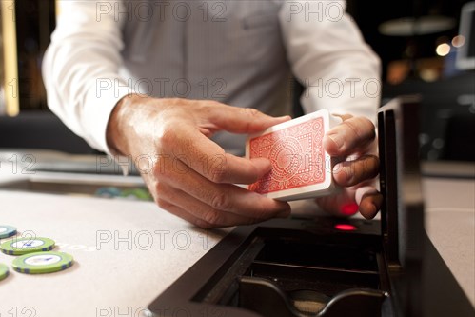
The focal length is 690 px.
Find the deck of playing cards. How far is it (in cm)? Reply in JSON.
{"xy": [295, 158], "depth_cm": 53.3}
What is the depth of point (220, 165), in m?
0.508
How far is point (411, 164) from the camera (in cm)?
38.7
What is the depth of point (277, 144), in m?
0.552
